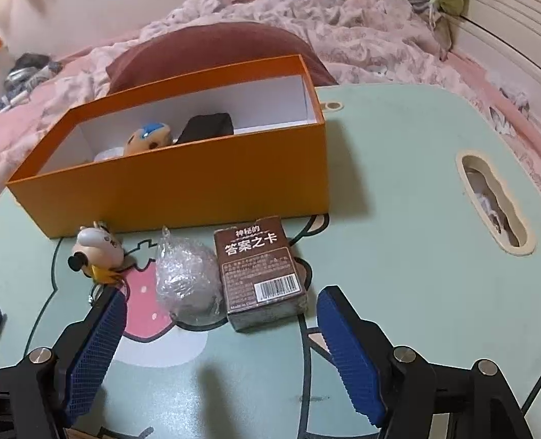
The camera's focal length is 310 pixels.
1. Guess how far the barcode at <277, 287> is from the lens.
The distance from the camera to the barcode at <277, 287> is 14.8 cm.
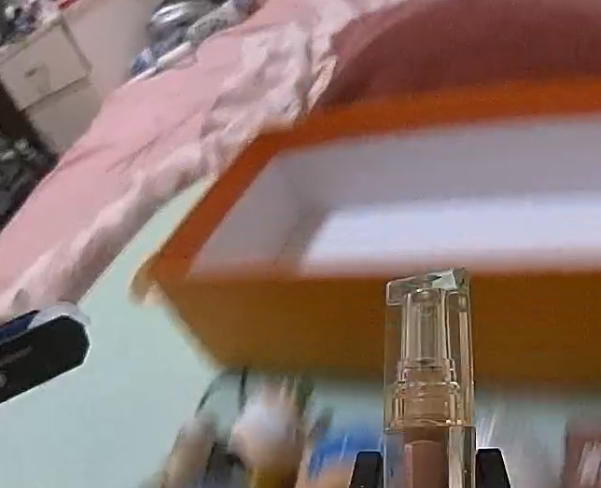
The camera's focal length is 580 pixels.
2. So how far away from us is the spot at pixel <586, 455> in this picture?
The camera sees the spot at pixel <586, 455> at a depth of 14.9 cm.
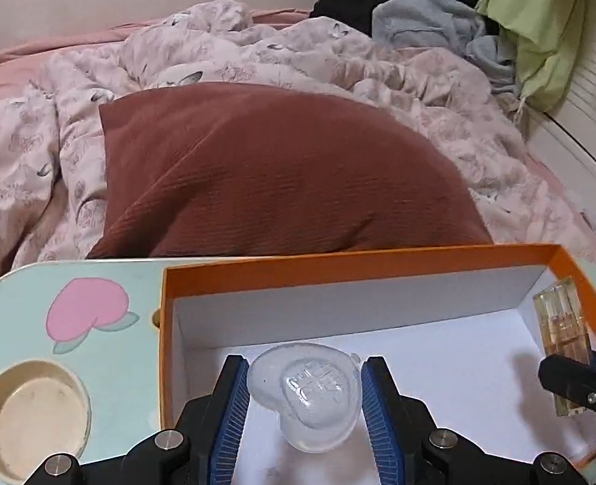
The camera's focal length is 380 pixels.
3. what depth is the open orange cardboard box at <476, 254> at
The open orange cardboard box at <476, 254> lies at roughly 19.7 cm from the camera.
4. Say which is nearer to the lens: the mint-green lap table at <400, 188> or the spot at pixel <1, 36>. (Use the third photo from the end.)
For the mint-green lap table at <400, 188> versus the spot at pixel <1, 36>, closer to the camera is the mint-green lap table at <400, 188>.
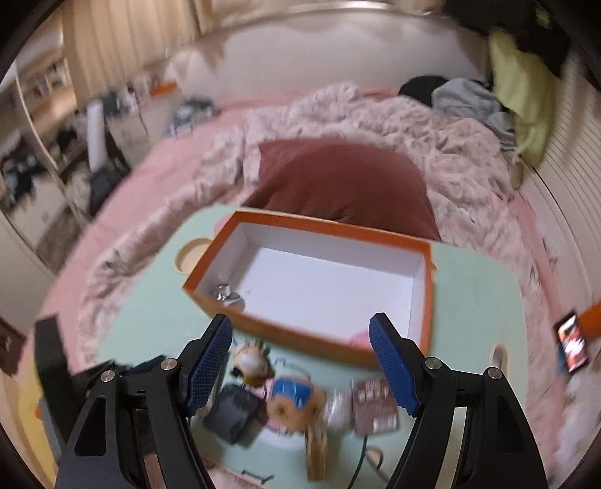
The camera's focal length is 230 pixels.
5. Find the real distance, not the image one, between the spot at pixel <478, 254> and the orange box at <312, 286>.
The actual distance between the spot at pixel <478, 254> and the orange box at <312, 286> is close to 25.6 cm.
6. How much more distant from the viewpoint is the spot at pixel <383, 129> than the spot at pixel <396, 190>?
From the camera, the spot at pixel <383, 129> is more distant than the spot at pixel <396, 190> by 23.3 cm.
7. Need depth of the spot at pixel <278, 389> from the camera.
The photo places the spot at pixel <278, 389> at a depth of 17.5 cm.
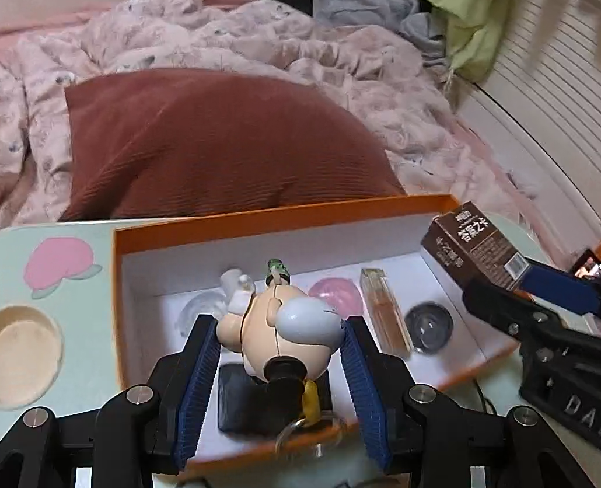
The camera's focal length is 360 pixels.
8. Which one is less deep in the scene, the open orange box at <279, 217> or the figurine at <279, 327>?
For the open orange box at <279, 217> versus the figurine at <279, 327>, closer to the camera is the figurine.
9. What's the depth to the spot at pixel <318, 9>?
In camera coordinates, the spot at pixel <318, 9> has a depth of 92.8 cm.
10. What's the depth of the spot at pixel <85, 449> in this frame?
The spot at pixel <85, 449> has a depth from the camera of 5.9 cm.
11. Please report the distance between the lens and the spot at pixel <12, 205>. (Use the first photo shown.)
The camera is separated from the spot at pixel <12, 205> by 27.2 cm.
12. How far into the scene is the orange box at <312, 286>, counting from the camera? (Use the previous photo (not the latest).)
The z-distance from the camera to the orange box at <312, 286> is 27.6 cm.
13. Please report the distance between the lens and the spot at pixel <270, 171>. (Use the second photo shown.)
Seen from the camera, the spot at pixel <270, 171> lies at a depth of 33.7 cm.
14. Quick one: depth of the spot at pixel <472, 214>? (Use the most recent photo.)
Measured from the camera, the spot at pixel <472, 214> is 18.0 cm away.
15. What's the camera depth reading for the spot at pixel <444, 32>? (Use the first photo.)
The scene depth at the spot at pixel <444, 32> is 70.5 cm.
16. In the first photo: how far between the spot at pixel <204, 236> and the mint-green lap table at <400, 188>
distance from the spot at pixel <204, 236> to the mint-green lap table at <400, 188> is roughly 14.0 cm
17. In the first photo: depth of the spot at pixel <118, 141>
In camera coordinates, the spot at pixel <118, 141> has a depth of 29.1 cm.
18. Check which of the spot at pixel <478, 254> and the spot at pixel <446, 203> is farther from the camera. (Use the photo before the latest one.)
Of the pair the spot at pixel <478, 254> and the spot at pixel <446, 203>, the one farther out is the spot at pixel <446, 203>.
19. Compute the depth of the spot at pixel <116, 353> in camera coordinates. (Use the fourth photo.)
The distance between the lens and the spot at pixel <116, 353> is 23.2 cm.
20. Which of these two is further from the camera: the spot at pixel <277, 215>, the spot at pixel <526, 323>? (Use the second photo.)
From the camera's viewpoint, the farther of the spot at pixel <277, 215> and the spot at pixel <526, 323> is the spot at pixel <277, 215>.
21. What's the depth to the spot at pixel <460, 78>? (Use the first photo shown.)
The camera sees the spot at pixel <460, 78> at a depth of 43.9 cm.
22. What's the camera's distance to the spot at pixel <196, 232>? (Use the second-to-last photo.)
Along the camera's viewing axis, the spot at pixel <196, 232> is 37.1 cm out.
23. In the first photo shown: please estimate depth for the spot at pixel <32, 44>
The photo places the spot at pixel <32, 44> at a depth of 103.0 cm.
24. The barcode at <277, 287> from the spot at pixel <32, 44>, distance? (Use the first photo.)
distance from the barcode at <277, 287> to the spot at pixel <32, 44> is roughly 171.5 cm
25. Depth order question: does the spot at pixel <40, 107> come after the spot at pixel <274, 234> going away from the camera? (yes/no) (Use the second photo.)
Yes.
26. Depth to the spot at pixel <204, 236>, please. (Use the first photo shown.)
The distance from the camera to the spot at pixel <204, 236> is 20.3 cm.
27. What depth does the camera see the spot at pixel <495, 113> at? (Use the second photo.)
The spot at pixel <495, 113> appears at a camera distance of 26.7 cm.
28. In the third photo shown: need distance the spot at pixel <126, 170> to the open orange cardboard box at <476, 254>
The distance from the spot at pixel <126, 170> to the open orange cardboard box at <476, 254> is 28.0 cm.
